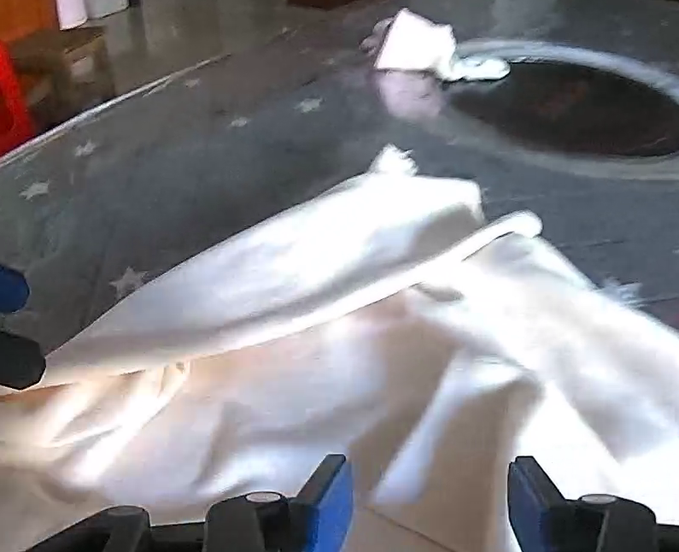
Of the point at (322,257) and the garment at (301,409), the one in front from the camera's view is the garment at (301,409).
Of the point at (397,284) and the point at (107,537), the one in front from the camera's view is the point at (107,537).
Of the point at (54,487) and the point at (652,334), the one in front from the camera's view is the point at (54,487).
Of the point at (434,79) and the point at (90,479), the one in front from the camera's view is the point at (90,479).
